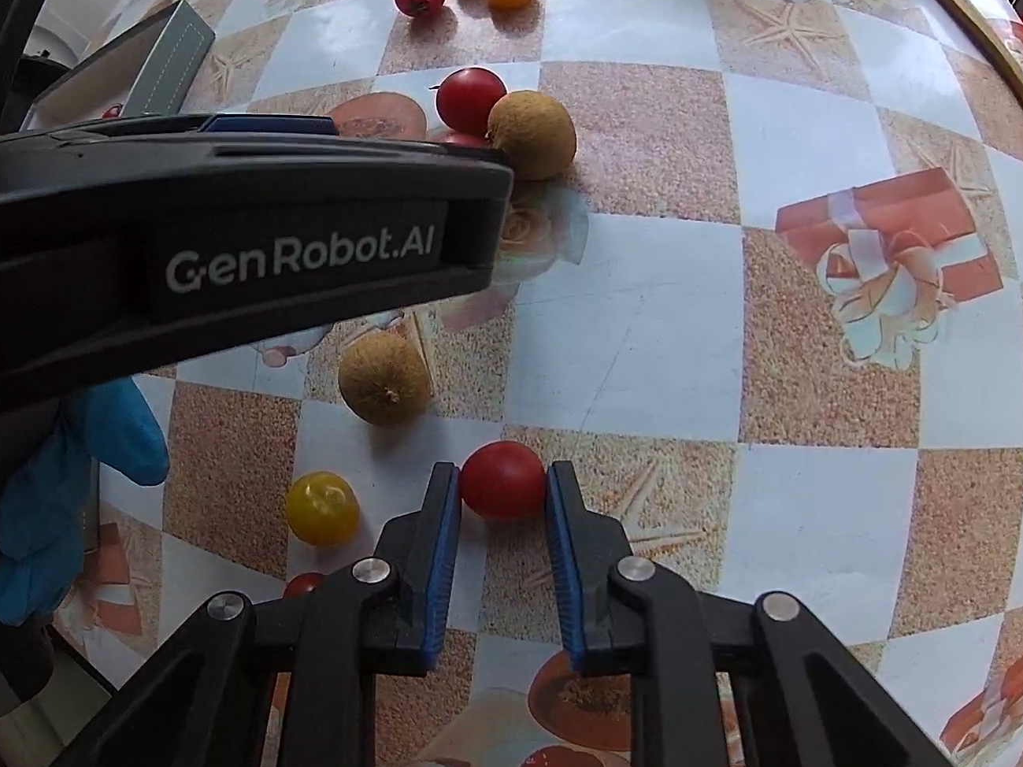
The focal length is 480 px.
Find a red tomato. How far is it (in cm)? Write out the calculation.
Position in the image: (503, 479)
Endpoints: (502, 440), (502, 522)
Size in the image = 522 − 440 = 82 px
Actual size ≈ 2.1 cm
Depth = focal length × actual size ÷ size in the image = 480 × 2.1 ÷ 82 = 12.3 cm
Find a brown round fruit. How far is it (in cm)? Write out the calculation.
Position in the image: (383, 378)
Endpoints: (360, 337), (407, 423)
Size in the image = √((407 − 360)² + (423 − 337)²) = 98 px
Actual size ≈ 2.6 cm
Depth = focal length × actual size ÷ size in the image = 480 × 2.6 ÷ 98 = 12.7 cm
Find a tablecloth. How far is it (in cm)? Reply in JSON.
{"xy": [669, 308], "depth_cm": 13.0}
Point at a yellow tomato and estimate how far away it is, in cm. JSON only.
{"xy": [322, 506], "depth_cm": 12.2}
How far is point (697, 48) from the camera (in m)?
0.143
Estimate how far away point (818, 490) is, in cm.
11.3
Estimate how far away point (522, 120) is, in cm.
12.3
